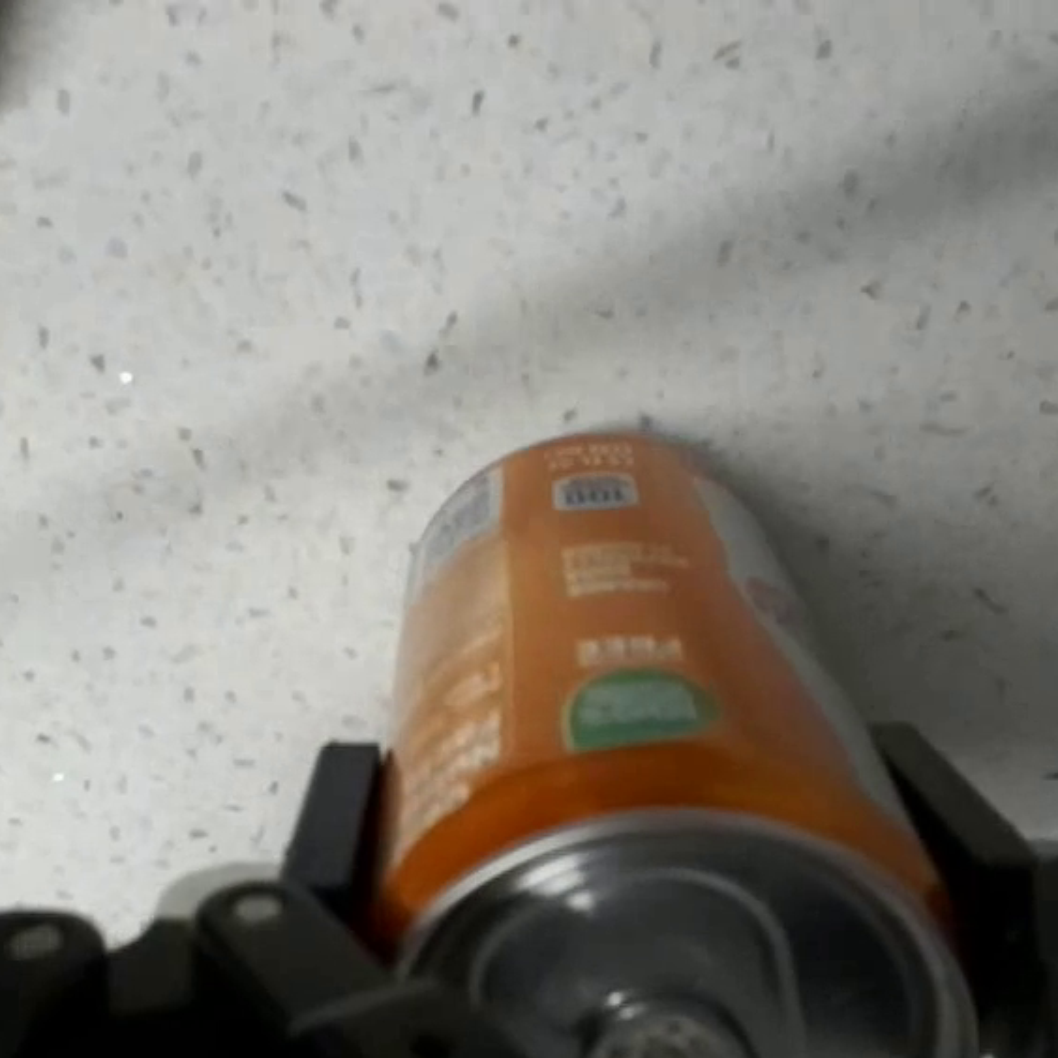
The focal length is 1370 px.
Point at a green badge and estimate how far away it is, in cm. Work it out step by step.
Position in the image: (636, 710)
Endpoints: (566, 715), (710, 697)
Size in pixels = √((710 − 566)² + (715 − 697)²) = 145 px
True size ≈ 1.4 cm
Depth = focal length × true size / size in pixels = 1370 × 1.4 / 145 = 13.2 cm
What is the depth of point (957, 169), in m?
0.186
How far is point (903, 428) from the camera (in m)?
0.202
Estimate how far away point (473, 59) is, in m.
0.187
